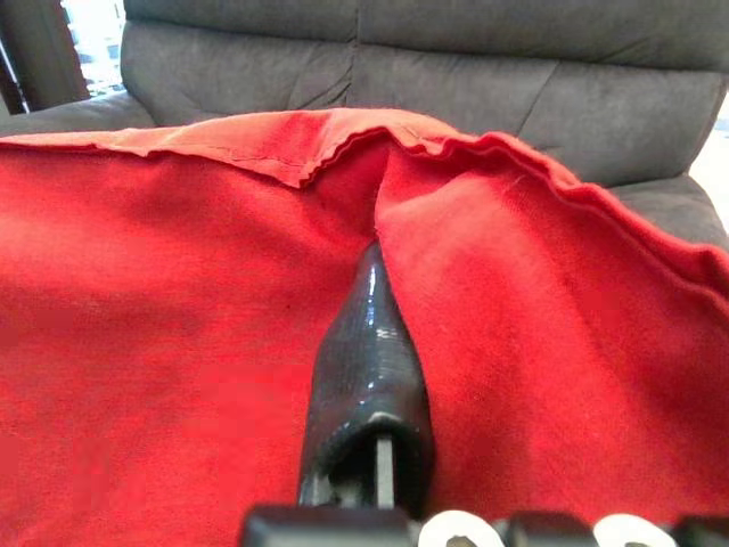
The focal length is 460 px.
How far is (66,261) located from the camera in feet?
0.325

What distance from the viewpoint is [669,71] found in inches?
31.82

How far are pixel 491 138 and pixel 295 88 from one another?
42.24 inches

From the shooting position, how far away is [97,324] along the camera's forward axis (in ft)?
0.325

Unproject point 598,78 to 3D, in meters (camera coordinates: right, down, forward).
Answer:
(0.430, -0.339, 0.835)

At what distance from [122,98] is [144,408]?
134.6cm

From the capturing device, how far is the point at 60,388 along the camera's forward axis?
0.326 ft

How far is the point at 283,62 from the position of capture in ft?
3.455

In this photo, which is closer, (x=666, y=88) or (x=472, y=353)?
(x=472, y=353)

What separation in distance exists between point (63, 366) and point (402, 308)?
8.1 cm

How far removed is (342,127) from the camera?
0.090 meters

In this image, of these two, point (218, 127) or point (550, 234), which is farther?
point (218, 127)

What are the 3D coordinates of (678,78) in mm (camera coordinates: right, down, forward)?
(554, -327, 805)

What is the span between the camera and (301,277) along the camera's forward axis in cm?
9.7

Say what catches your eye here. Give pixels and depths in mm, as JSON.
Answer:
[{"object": "fabric", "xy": [172, 296], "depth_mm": 98}]

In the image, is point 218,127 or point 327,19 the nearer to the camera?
point 218,127

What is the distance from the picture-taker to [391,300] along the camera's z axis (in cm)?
6.7

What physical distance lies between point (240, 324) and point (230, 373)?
0.010 m
